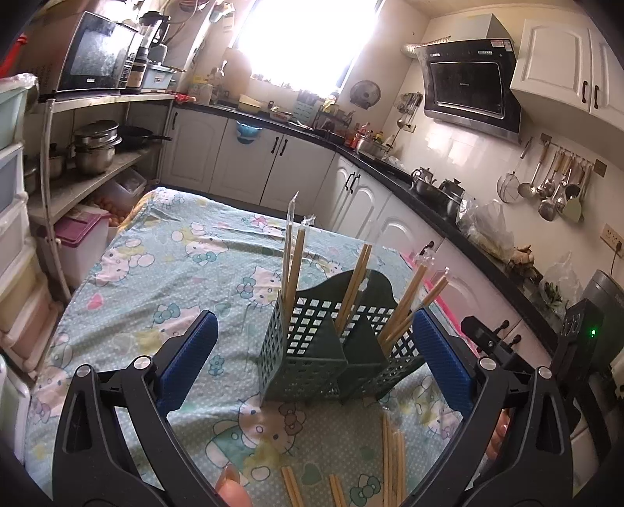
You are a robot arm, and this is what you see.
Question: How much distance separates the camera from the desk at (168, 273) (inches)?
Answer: 13.0 inches.

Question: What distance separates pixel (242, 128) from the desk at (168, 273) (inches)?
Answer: 52.5 inches.

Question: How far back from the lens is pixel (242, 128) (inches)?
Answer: 53.7 inches.

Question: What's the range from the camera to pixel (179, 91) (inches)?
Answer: 54.9 inches.

